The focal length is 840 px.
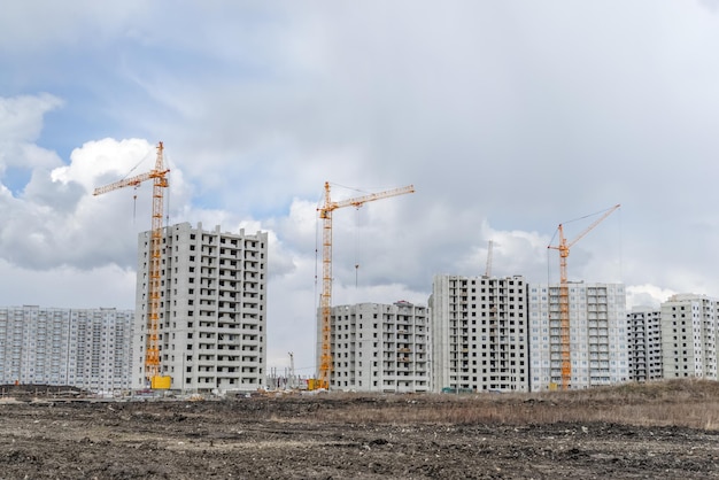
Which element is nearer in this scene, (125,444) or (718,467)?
(718,467)

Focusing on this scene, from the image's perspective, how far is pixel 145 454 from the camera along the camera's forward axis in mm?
25625

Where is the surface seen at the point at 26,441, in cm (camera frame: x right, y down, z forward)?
(-1172, 710, 2948)

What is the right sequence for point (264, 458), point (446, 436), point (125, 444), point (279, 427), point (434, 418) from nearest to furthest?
point (264, 458), point (125, 444), point (446, 436), point (279, 427), point (434, 418)

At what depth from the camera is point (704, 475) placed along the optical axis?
22.2 metres

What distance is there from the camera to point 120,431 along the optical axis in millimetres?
36906

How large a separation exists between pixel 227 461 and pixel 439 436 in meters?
13.3

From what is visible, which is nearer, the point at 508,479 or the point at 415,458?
the point at 508,479

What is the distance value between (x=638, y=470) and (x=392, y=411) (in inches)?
1438

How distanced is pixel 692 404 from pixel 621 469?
45.5 metres

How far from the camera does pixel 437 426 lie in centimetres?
4303

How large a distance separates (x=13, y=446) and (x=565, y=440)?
66.8 feet

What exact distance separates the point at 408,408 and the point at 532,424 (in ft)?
75.0

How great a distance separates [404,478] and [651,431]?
72.4 feet

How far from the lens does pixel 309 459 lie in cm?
2447

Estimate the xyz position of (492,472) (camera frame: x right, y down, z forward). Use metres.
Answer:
(3.46, 6.06, 21.81)

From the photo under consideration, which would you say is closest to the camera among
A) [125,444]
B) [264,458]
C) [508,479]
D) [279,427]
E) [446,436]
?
[508,479]

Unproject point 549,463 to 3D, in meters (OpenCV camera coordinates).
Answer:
(5.60, 6.59, 24.67)

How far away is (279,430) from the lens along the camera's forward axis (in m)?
39.1

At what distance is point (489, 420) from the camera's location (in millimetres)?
47000

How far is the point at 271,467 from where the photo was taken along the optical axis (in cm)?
2233

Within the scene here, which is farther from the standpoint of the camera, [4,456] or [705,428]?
[705,428]

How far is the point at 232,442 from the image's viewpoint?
3081 cm
